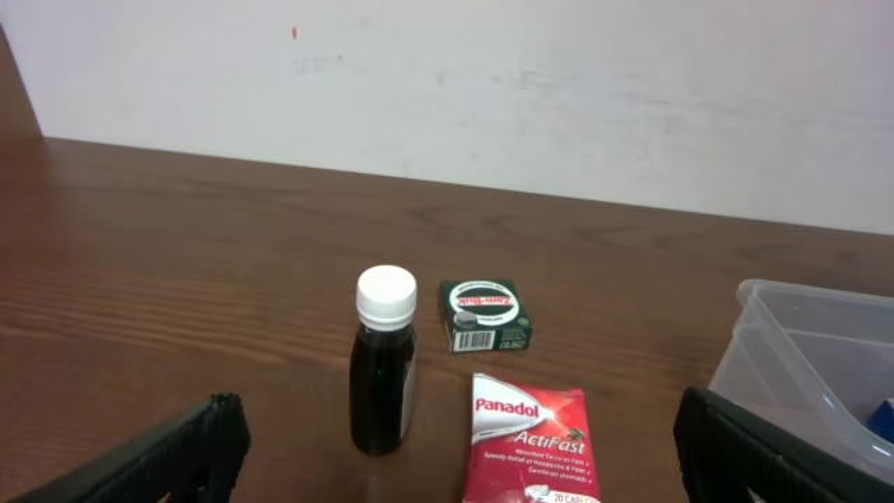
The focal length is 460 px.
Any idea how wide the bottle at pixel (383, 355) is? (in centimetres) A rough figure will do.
3 cm
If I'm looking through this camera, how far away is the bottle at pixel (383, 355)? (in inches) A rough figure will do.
9 in
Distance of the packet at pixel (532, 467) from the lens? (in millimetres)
233 mm
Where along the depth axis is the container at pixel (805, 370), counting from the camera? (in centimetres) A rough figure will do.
23 cm
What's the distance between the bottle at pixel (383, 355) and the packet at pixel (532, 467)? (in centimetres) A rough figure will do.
10 cm
